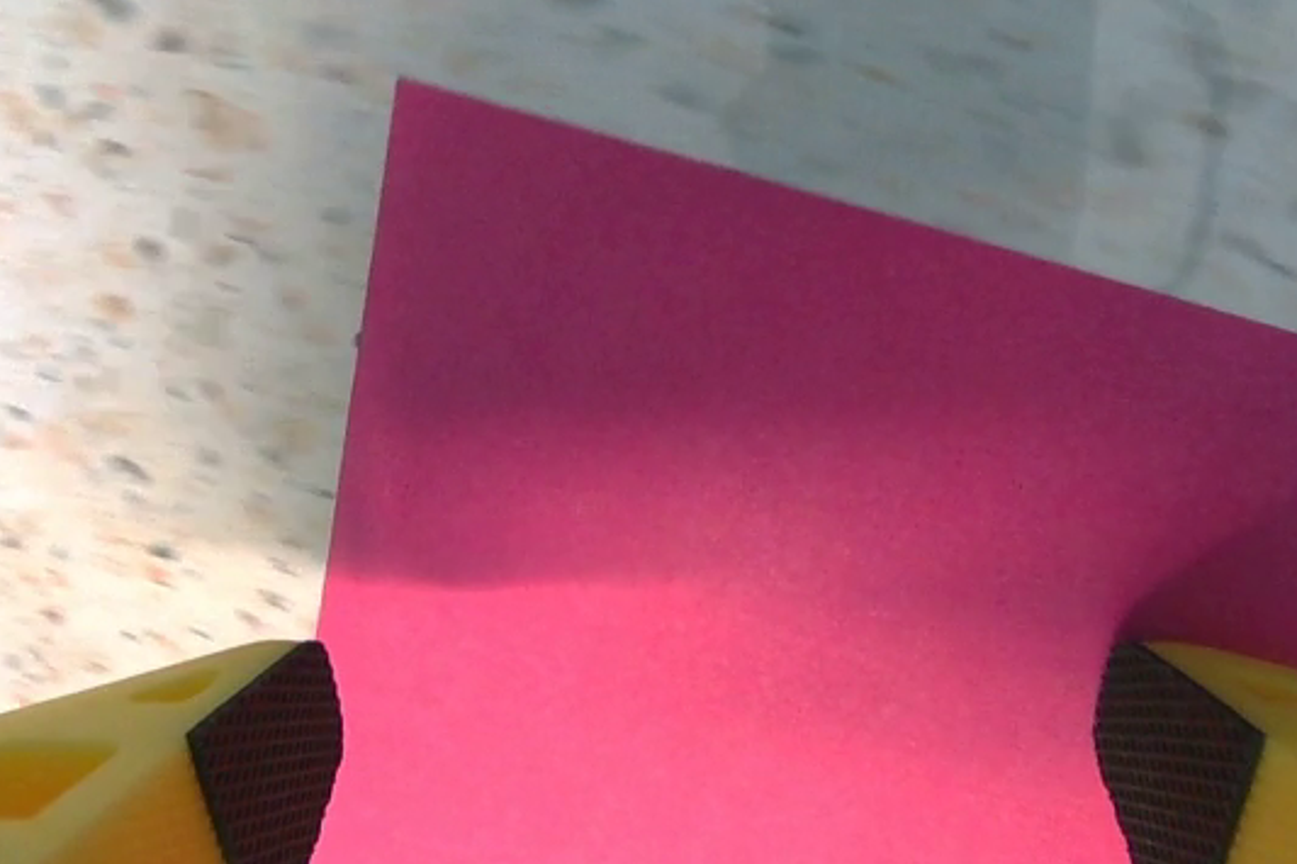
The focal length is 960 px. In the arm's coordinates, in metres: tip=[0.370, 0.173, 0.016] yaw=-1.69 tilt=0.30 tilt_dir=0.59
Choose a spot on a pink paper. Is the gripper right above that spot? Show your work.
Pink paper: pixel (762, 505)
Where the gripper would land: (730, 651)
Offset right in the picture ≈ 0.003 m
Offset up in the picture ≈ 0.016 m
Picture right, in the arm's axes = (cos(yaw), sin(yaw)) = (cos(-1.69), sin(-1.69)) = (-0.119, -0.993)
Picture up, in the arm's axes = (-sin(yaw), cos(yaw)) = (0.993, -0.119)
Move = offset right · picture right + offset up · picture up = 0.003 · (-0.119, -0.993) + 0.016 · (0.993, -0.119) = (0.016, -0.005) m
Target = tip + move = (0.370, 0.173) + (0.016, -0.005) = (0.386, 0.168) m
Distance to move = √(0.016² + (-0.005)²) = 0.017 m
Lined up (within 0.02 m)? 0.017 < 0.02, so yes
